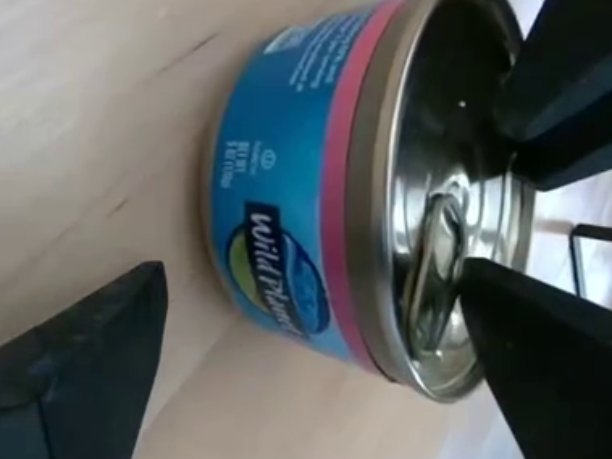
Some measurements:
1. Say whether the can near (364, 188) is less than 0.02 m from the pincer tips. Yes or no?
No
